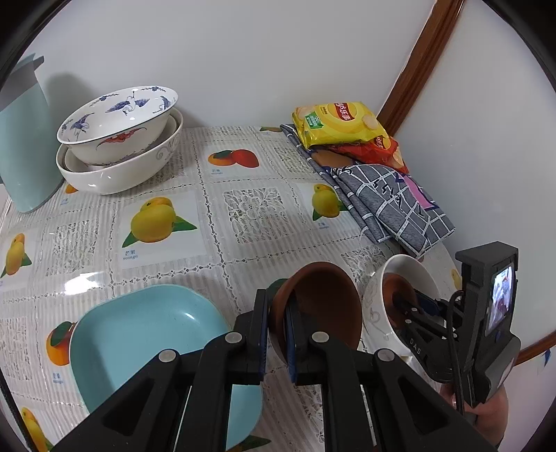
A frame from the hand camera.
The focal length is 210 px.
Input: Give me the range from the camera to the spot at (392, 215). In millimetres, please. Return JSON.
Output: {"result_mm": 272}
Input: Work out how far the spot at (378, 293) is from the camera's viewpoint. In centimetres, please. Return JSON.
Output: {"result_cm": 18.6}
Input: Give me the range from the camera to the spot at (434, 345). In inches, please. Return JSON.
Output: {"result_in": 5.1}
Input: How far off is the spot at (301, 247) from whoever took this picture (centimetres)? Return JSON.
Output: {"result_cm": 26.3}
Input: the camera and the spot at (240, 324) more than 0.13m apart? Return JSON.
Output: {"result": false}
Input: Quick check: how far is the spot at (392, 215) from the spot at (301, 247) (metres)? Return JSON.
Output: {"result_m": 0.142}
